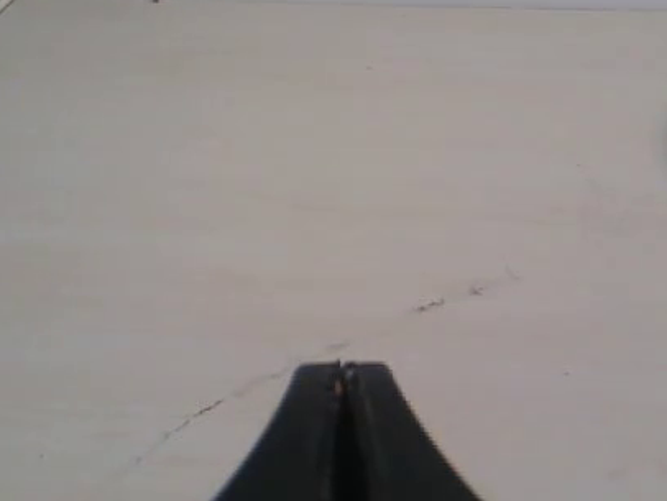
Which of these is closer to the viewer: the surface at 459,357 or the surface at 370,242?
The surface at 459,357 is nearer.

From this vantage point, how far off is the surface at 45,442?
About 13.0 in.

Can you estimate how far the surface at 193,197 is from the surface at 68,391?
~5.7 in

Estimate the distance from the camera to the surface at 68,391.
Close to 13.8 in.

